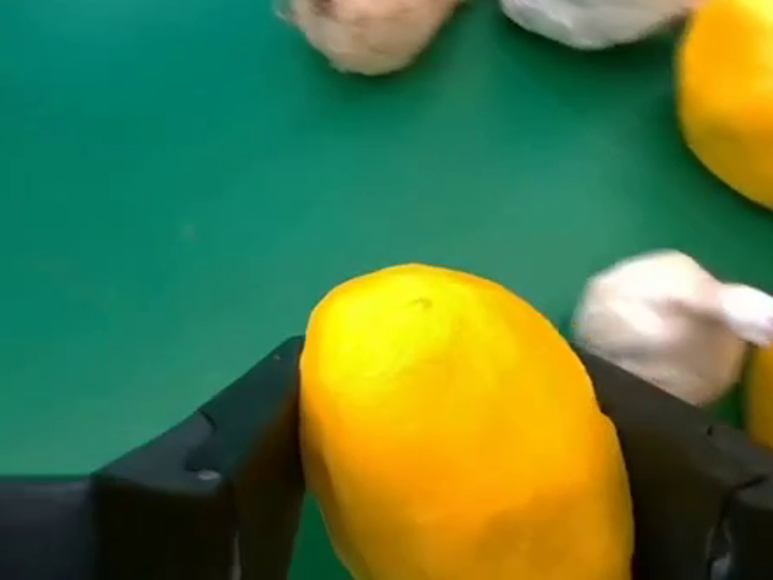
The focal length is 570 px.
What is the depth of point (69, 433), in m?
0.12
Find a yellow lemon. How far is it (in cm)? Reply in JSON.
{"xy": [464, 473], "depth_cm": 7.0}
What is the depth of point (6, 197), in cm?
14.1
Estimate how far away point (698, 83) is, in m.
0.13
